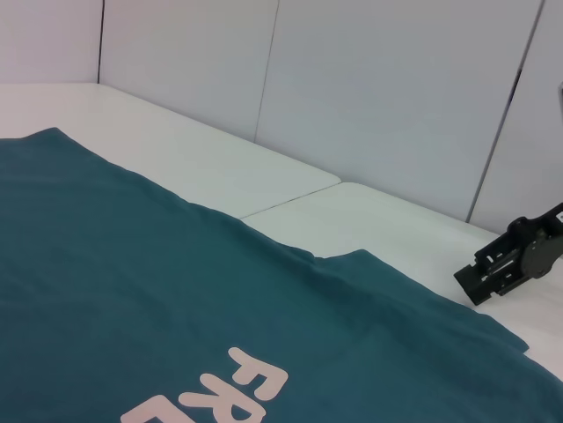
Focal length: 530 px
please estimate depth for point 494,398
Around 389 mm.
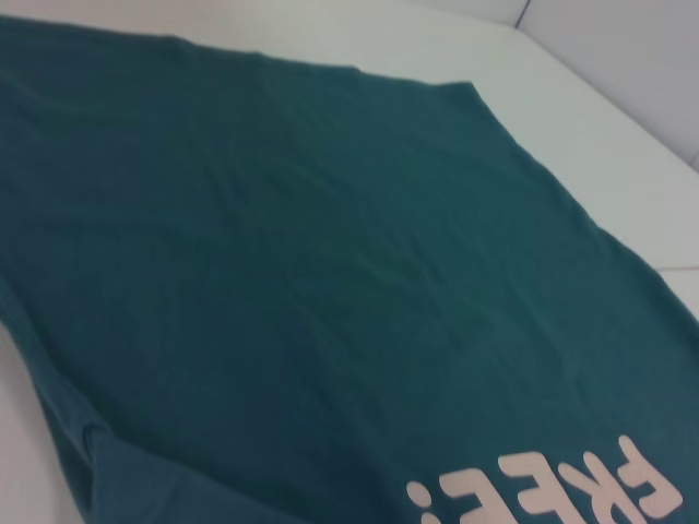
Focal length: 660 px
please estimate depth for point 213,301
Around 367 mm.
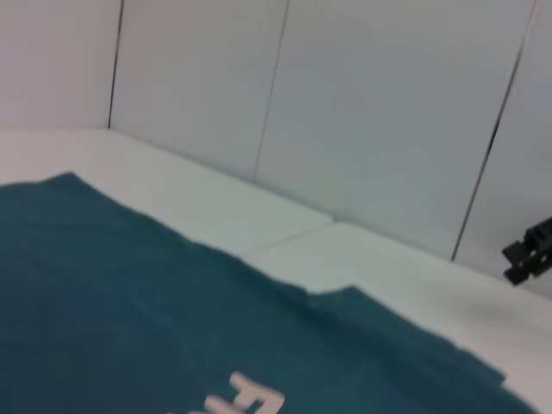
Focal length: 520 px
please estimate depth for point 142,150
Around 1063 mm.
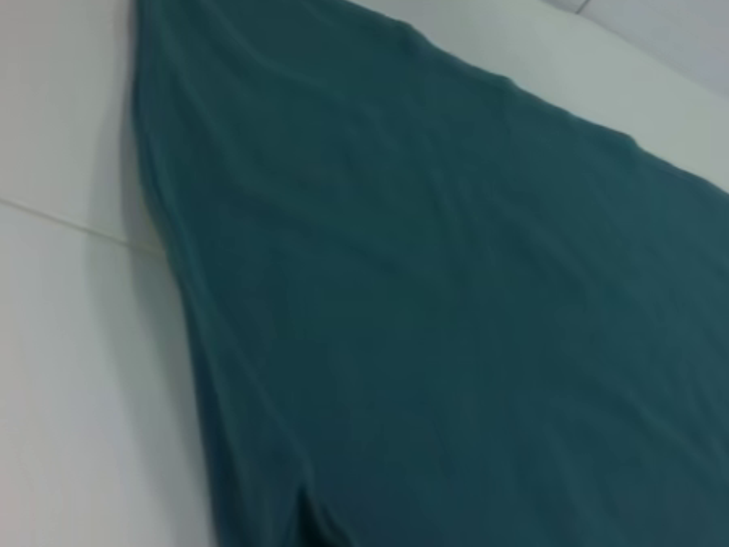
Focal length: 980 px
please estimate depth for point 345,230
Around 412 mm.
